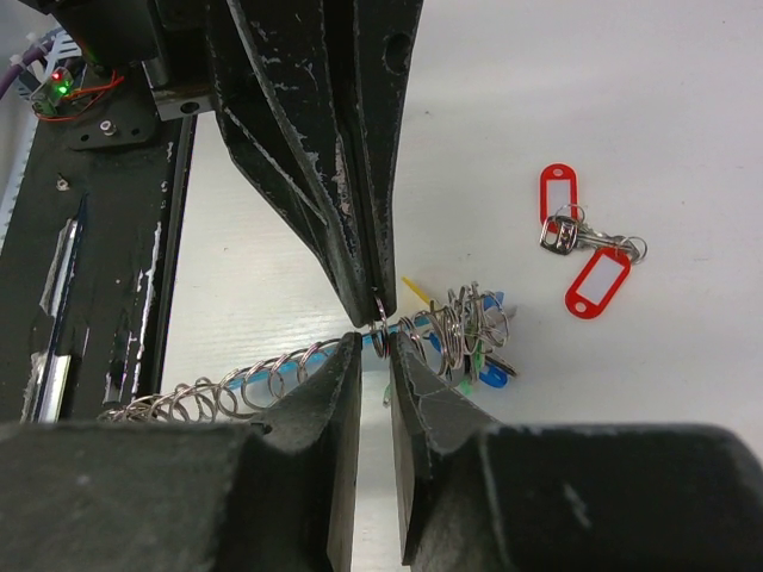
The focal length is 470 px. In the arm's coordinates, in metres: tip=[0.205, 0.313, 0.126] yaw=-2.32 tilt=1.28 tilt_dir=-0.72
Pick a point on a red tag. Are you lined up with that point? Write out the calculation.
Red tag: at (557, 178)
Where the gripper would land if it went straight down: (375, 340)
Error right in the image: about 0.106 m
Error up in the image: about 0.137 m
Image right, in the arm's axes = (cos(yaw), sin(yaw)) = (cos(-2.32), sin(-2.32)) = (-0.681, -0.732)
Image up, in the arm's axes = (-sin(yaw), cos(yaw)) = (0.732, -0.681)
Move = error right * image right + error up * image up = 0.106 * (-0.681, -0.732) + 0.137 * (0.732, -0.681) = (0.028, -0.171) m
Target = tip + move = (0.205, 0.313) + (0.028, -0.171) = (0.233, 0.142) m
Distance to move = sqrt(0.028^2 + (-0.171)^2) = 0.173 m
Lined up (within 0.02 m)? 0.173 >= 0.02, so no
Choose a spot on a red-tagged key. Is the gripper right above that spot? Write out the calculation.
Red-tagged key: at (602, 277)
Where the gripper would land if it went straight down: (375, 340)
Error right in the image: about 0.122 m
Error up in the image: about 0.067 m
Image right, in the arm's axes = (cos(yaw), sin(yaw)) = (cos(-2.32), sin(-2.32)) = (-0.681, -0.732)
Image up, in the arm's axes = (-sin(yaw), cos(yaw)) = (0.732, -0.681)
Move = error right * image right + error up * image up = 0.122 * (-0.681, -0.732) + 0.067 * (0.732, -0.681) = (-0.034, -0.135) m
Target = tip + move = (0.205, 0.313) + (-0.034, -0.135) = (0.171, 0.178) m
Distance to move = sqrt((-0.034)^2 + (-0.135)^2) = 0.139 m
Lined up (within 0.02 m)? 0.139 >= 0.02, so no
